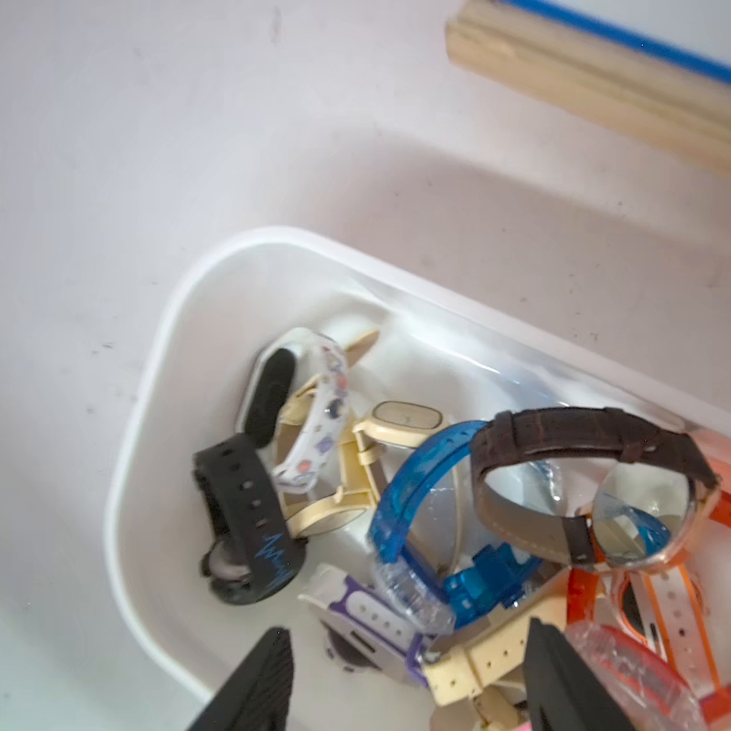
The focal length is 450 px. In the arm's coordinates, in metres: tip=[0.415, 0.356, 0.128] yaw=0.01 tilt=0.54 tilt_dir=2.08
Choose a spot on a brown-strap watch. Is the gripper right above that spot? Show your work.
Brown-strap watch: at (566, 432)
Going straight down, the gripper lands at: (487, 519)
Error right in the picture: about 0.030 m
Error up in the picture: about 0.042 m
Picture right, in the arm's axes = (cos(yaw), sin(yaw)) = (cos(0.01), sin(0.01)) = (1.000, 0.010)
Picture up, in the arm's axes = (-sin(yaw), cos(yaw)) = (-0.010, 1.000)
Move = error right * picture right + error up * picture up = 0.030 * (1.000, 0.010) + 0.042 * (-0.010, 1.000) = (0.030, 0.042) m
New position = tip + move = (0.415, 0.356) + (0.030, 0.042) = (0.445, 0.398) m
Distance to move = sqrt(0.030^2 + 0.042^2) = 0.052 m
Lined up (within 0.02 m)? 0.052 >= 0.02, so no
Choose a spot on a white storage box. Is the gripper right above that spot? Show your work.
White storage box: at (456, 357)
Going straight down, the gripper lands at: (487, 519)
Error right in the picture: about -0.014 m
Error up in the picture: about 0.067 m
Picture right, in the arm's axes = (cos(yaw), sin(yaw)) = (cos(0.01), sin(0.01)) = (1.000, 0.010)
Picture up, in the arm's axes = (-sin(yaw), cos(yaw)) = (-0.010, 1.000)
Move = error right * picture right + error up * picture up = -0.014 * (1.000, 0.010) + 0.067 * (-0.010, 1.000) = (-0.015, 0.067) m
New position = tip + move = (0.415, 0.356) + (-0.015, 0.067) = (0.400, 0.423) m
Distance to move = sqrt((-0.015)^2 + 0.067^2) = 0.069 m
Lined up (within 0.02 m)? 0.069 >= 0.02, so no
